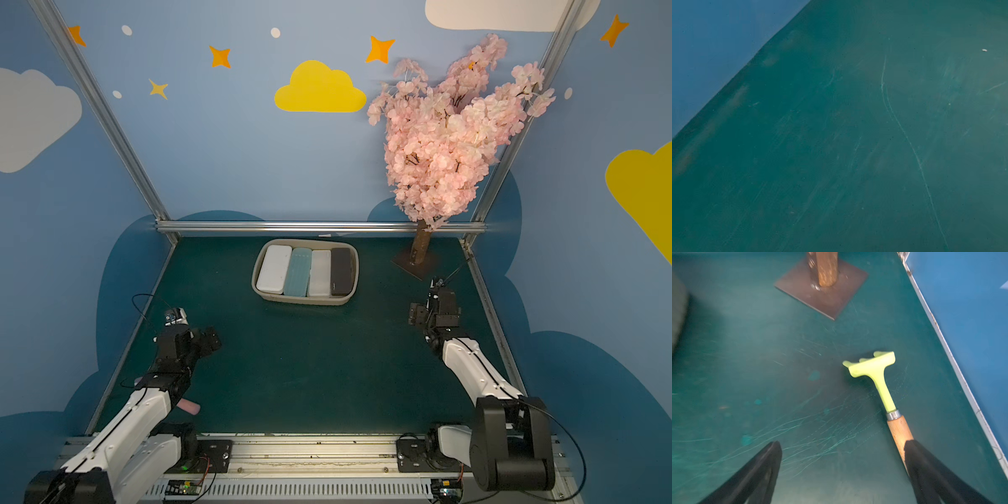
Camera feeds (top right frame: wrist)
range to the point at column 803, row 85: 29 cm
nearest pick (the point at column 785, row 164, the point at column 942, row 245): the point at column 942, row 245
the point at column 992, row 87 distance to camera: 25 cm
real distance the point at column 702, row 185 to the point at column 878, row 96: 14 cm
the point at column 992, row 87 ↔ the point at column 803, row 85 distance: 16 cm
